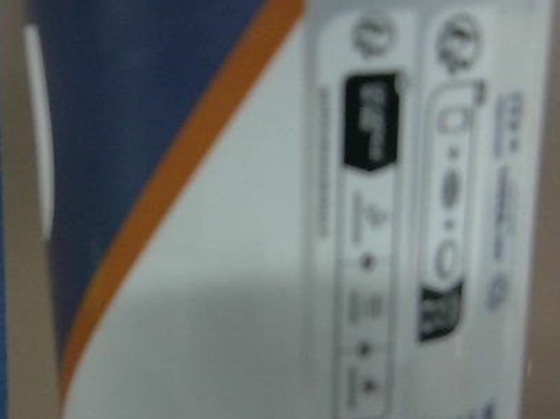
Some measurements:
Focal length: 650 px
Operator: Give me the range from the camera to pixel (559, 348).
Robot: 23.9 cm
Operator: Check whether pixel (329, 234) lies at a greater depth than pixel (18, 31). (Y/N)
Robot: N
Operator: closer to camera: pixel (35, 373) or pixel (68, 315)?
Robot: Pixel (68, 315)
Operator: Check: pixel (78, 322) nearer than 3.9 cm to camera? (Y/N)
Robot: N
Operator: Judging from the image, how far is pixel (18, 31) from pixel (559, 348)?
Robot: 20.9 cm
